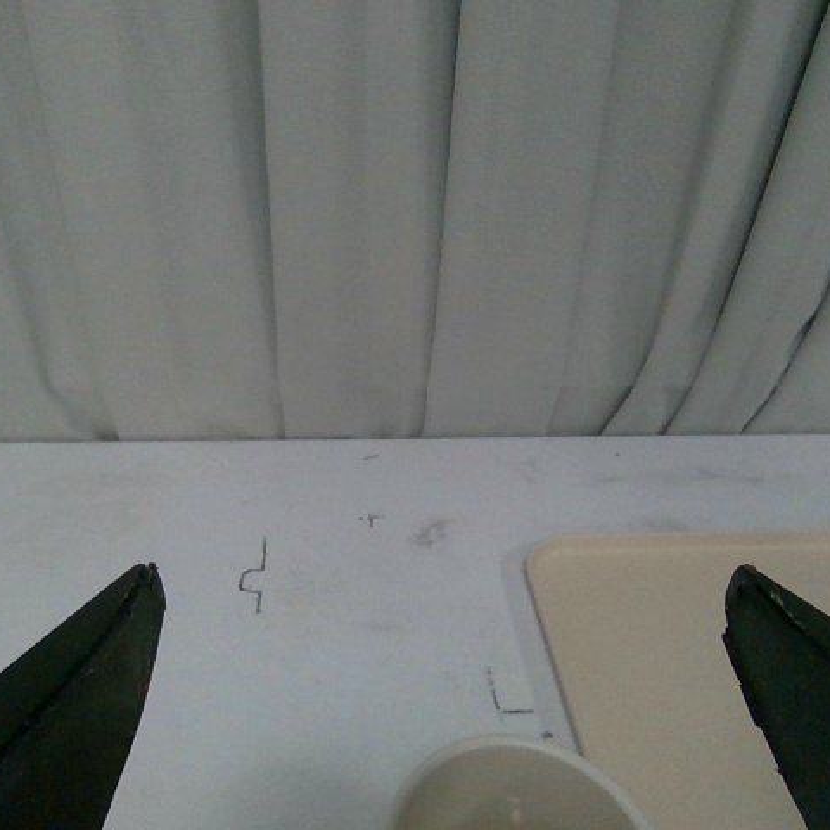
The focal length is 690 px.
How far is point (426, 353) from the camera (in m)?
0.55
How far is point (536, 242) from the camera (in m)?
0.49
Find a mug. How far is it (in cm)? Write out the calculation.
Pixel: (514, 789)
Endpoints: (408, 782), (612, 782)
Apparent span = 612 - 408 = 204 px
Physical span: about 7.5 cm
Distance = focal length * physical span / apparent span = 690 * 7.5 / 204 = 25.4 cm
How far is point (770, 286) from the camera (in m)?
0.52
